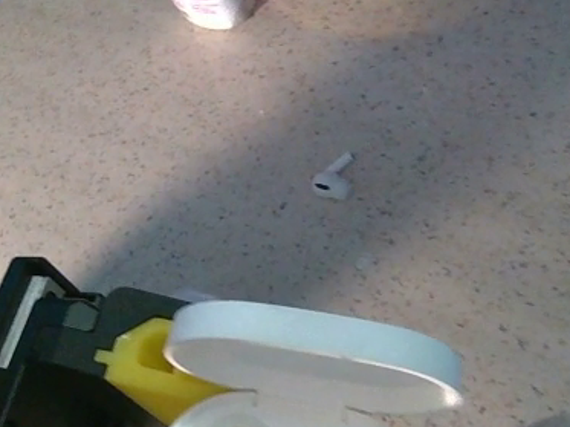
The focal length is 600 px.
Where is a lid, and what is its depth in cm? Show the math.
Pixel: (312, 357)
Edges: (170, 334), (458, 382)
Apparent size = √((458 - 170)² + (382 - 334)²) = 292 px
Physical size ≈ 5.5 cm
Depth = focal length · physical size / apparent size = 600 · 5.5 / 292 = 11.3 cm
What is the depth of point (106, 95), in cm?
46.9
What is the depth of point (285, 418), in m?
0.134
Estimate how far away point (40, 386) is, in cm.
15.7
